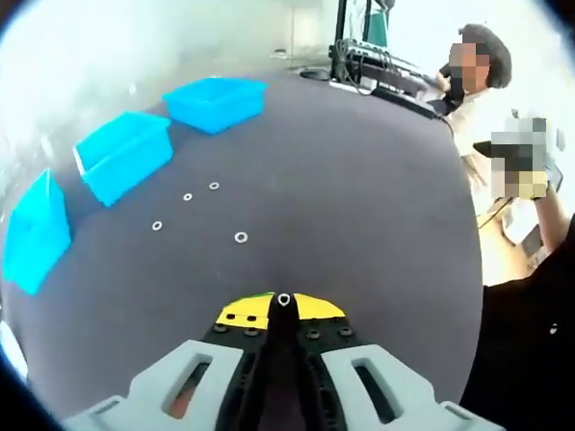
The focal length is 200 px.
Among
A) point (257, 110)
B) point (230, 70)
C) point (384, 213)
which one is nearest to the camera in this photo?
point (384, 213)

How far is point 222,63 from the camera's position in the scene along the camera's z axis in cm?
50.8

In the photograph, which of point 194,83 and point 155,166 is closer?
point 155,166

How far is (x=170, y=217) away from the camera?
0.160 metres

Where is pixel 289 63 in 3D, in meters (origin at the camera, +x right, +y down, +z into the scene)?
(0.010, -0.711, 0.764)

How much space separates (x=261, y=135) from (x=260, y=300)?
22.1cm

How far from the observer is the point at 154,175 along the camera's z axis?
0.650 ft

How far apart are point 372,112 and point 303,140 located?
0.226m

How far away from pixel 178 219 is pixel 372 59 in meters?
0.666

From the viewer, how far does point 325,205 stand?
0.179m

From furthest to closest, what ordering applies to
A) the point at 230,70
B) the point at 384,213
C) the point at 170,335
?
the point at 230,70 → the point at 384,213 → the point at 170,335

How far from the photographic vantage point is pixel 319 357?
0.187 ft

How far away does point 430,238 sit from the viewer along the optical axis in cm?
16.0

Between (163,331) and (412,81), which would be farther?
(412,81)

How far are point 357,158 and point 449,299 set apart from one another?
188 millimetres

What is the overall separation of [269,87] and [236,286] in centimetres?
50.3

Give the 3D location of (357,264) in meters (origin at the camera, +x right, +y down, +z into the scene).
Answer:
(0.052, 0.036, 0.143)

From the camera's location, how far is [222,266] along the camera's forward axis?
136 millimetres

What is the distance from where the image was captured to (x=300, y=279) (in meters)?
0.134

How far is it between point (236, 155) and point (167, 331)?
0.192 m

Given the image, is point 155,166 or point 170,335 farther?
point 155,166

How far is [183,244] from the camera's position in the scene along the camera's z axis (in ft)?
0.471

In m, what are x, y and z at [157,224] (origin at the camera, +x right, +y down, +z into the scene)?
(-0.114, 0.009, 0.154)
